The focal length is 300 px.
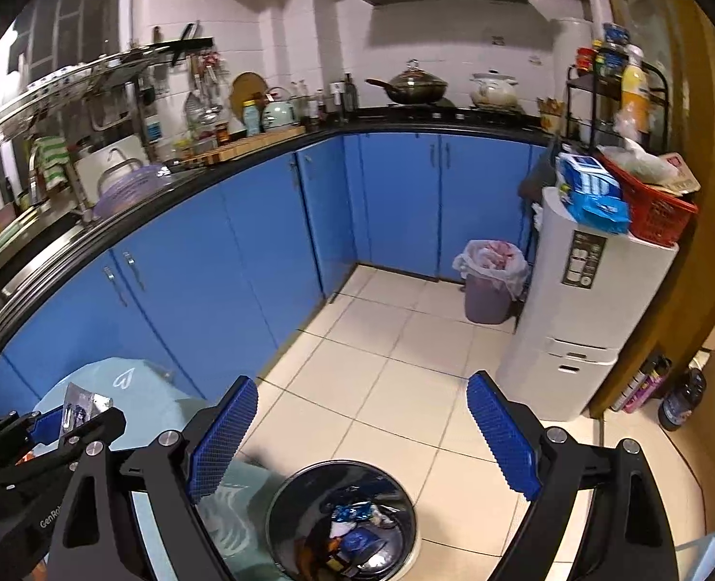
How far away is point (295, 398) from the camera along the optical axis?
0.994 meters

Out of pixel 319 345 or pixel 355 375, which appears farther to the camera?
pixel 319 345

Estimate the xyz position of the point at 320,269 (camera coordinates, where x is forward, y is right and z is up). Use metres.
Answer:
(1.277, -0.162, 0.090)

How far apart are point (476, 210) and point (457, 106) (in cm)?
70.3

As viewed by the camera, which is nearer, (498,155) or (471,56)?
(498,155)

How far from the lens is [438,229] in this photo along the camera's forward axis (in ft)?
4.188

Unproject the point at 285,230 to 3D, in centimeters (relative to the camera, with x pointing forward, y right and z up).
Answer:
(103.0, -26.1, 21.7)

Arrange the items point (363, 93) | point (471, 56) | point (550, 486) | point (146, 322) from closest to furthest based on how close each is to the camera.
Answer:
1. point (550, 486)
2. point (146, 322)
3. point (471, 56)
4. point (363, 93)

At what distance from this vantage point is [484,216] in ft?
3.717

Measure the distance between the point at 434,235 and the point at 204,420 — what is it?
1.322m

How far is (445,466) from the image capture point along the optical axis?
0.733 meters

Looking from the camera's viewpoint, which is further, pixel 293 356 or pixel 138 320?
pixel 293 356

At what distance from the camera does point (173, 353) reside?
684mm

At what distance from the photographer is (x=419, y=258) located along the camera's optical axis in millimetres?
1421

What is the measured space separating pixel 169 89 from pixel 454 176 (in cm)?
127.5

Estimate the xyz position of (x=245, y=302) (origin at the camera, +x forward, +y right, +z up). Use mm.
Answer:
(924, -367, -40)

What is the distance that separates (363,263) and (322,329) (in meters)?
0.509

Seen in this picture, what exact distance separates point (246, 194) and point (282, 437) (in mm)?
782

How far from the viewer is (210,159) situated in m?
0.743

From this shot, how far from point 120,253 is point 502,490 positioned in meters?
1.162

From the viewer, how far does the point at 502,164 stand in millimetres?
969

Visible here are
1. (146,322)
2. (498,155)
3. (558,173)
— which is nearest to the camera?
(558,173)

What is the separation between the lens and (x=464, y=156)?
40.22 inches
